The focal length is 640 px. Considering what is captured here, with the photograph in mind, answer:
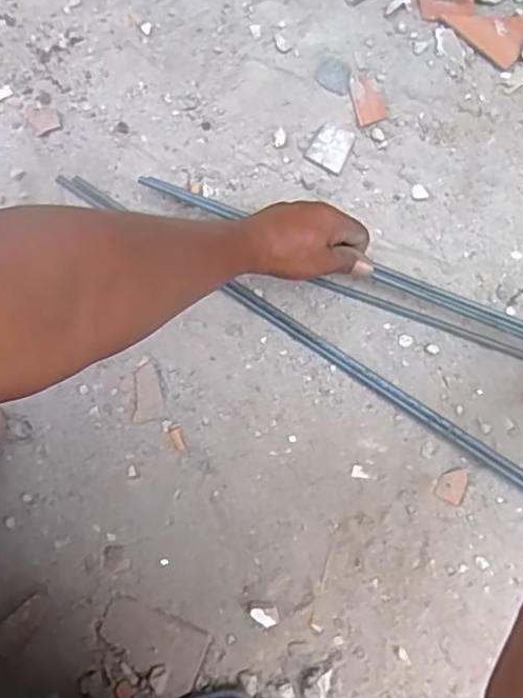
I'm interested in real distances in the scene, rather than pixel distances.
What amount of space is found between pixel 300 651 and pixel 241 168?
48.9cm

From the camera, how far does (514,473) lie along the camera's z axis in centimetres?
62.2

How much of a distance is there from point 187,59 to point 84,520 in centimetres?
50.8

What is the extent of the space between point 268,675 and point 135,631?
0.436 ft

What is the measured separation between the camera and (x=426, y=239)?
67.1 cm

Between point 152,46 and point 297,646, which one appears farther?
point 152,46

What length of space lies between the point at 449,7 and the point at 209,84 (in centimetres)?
31.0

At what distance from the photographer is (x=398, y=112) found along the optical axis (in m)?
0.702

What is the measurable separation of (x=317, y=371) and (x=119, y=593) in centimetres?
28.3

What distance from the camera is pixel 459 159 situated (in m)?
0.693

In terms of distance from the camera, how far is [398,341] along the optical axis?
25.59 inches

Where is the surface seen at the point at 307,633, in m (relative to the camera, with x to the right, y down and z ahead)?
(0.045, 0.267, 0.635)

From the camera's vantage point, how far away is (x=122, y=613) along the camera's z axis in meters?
0.634

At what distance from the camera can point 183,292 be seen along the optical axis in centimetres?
41.9

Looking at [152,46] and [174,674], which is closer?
[174,674]

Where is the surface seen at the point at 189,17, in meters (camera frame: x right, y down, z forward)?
(-0.083, -0.384, 0.706)

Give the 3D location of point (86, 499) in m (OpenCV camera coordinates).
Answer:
(-0.171, 0.145, 0.651)

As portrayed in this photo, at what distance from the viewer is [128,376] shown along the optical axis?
0.662 metres

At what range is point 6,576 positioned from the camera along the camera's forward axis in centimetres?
63.8

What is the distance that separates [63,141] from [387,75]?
37.8 centimetres
